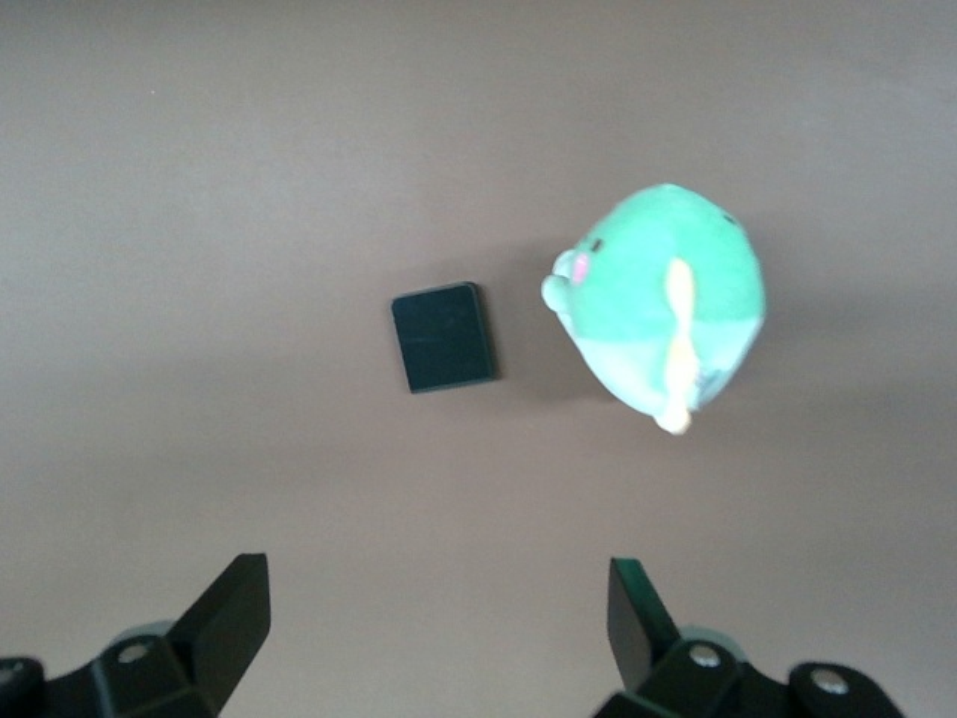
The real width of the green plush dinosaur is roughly 10.8 centimetres.
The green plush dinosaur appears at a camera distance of 28.6 centimetres.
